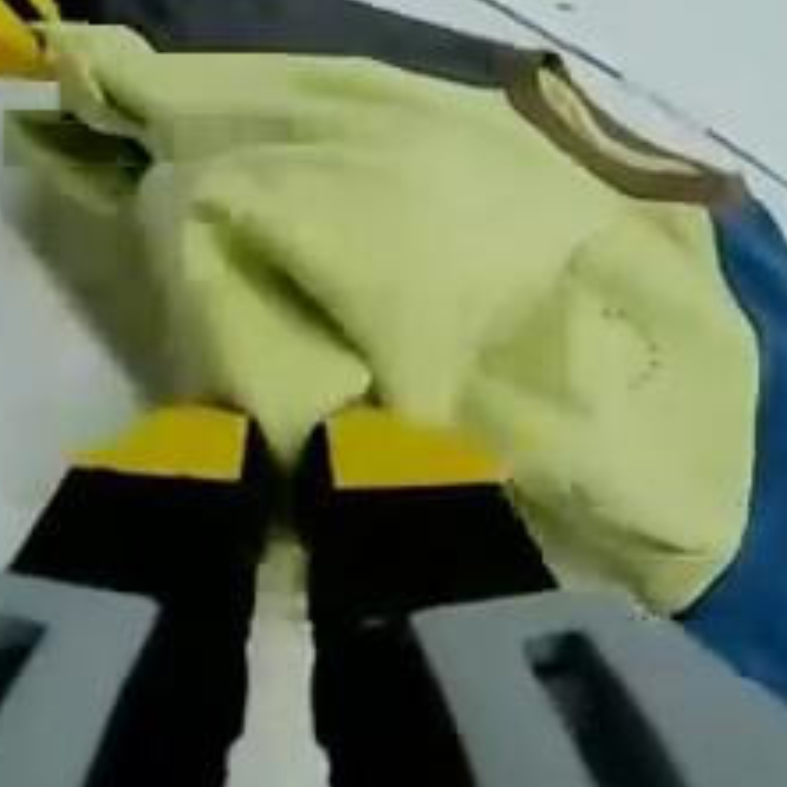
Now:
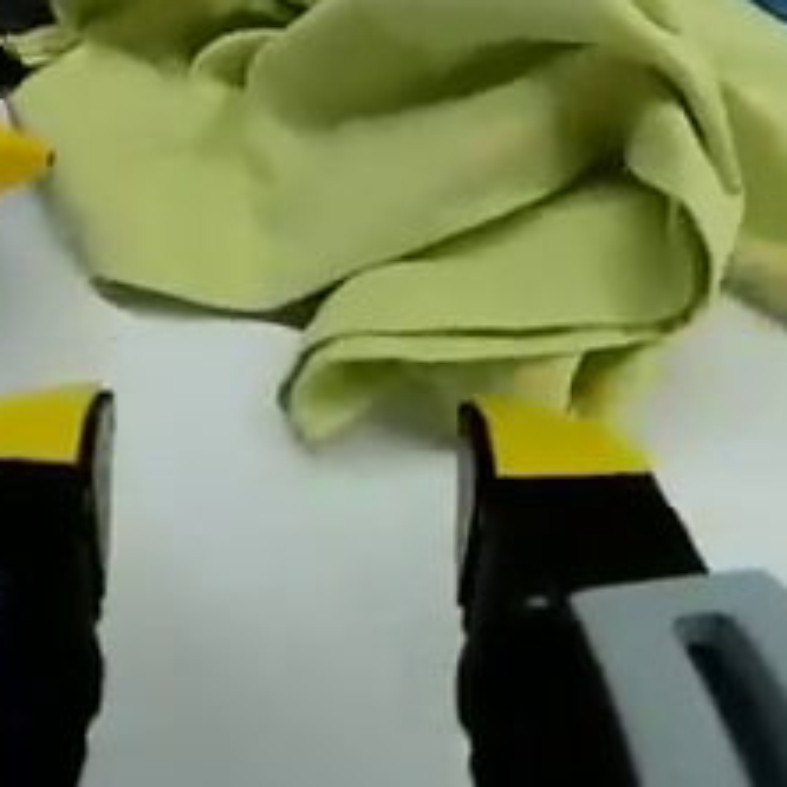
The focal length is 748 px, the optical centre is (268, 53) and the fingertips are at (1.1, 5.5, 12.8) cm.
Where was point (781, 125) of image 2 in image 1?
[687, 383]
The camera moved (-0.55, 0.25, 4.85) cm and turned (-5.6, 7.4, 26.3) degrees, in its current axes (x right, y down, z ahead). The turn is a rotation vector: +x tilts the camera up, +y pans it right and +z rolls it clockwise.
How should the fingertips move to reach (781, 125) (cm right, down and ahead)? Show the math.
Match in image 1: (687, 383)
Lens distortion: too large to triangulate
Depth by eye ≈ 17.1 cm
Right of the camera ≈ 14.2 cm
Down from the camera ≈ 2.0 cm
Offset = (right, down, depth) - fingertips = (14.2, 2.0, 17.1) - (1.1, 5.5, 12.8) = (13.1, -3.5, 4.3) cm
Between the fingers? no
